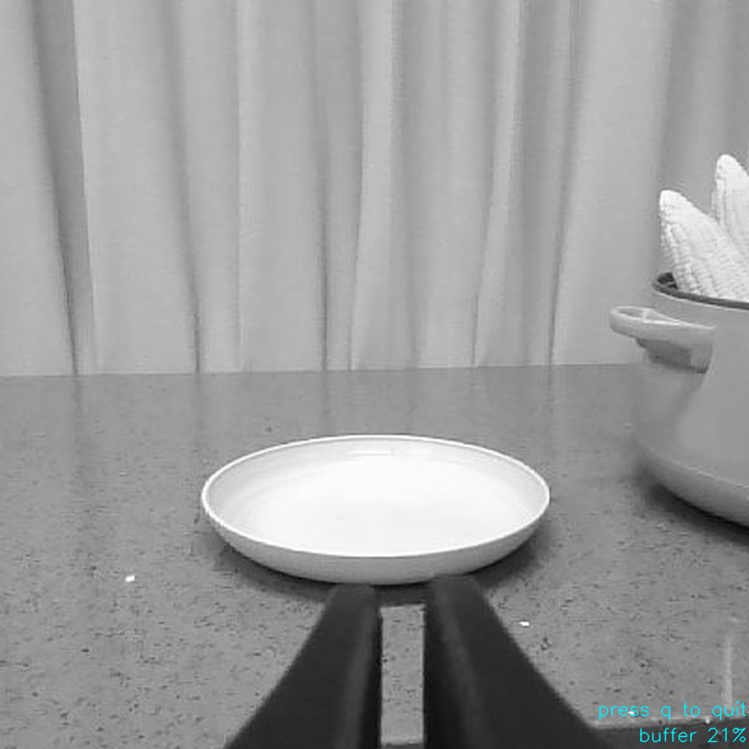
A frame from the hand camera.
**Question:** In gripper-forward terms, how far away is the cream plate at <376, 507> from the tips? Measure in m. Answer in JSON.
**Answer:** {"value_m": 0.401}

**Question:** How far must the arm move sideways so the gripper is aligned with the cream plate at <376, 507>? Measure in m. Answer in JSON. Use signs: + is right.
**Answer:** {"right_m": -0.007}

